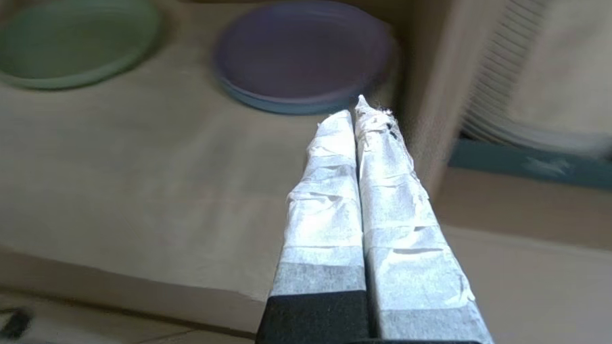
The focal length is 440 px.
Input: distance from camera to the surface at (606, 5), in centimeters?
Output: approx. 33.0 cm
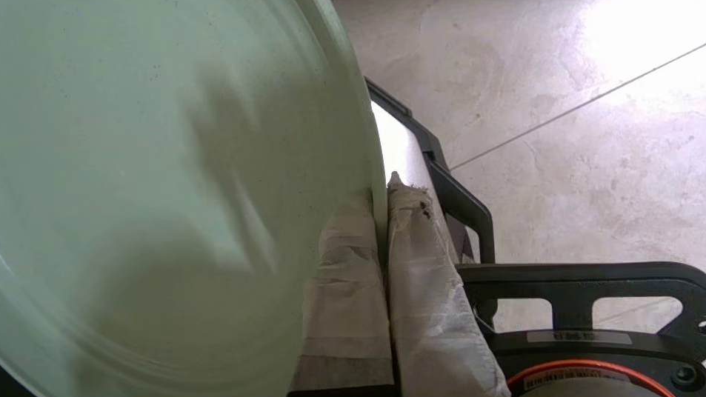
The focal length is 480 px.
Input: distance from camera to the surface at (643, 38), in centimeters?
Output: approx. 67.4 cm
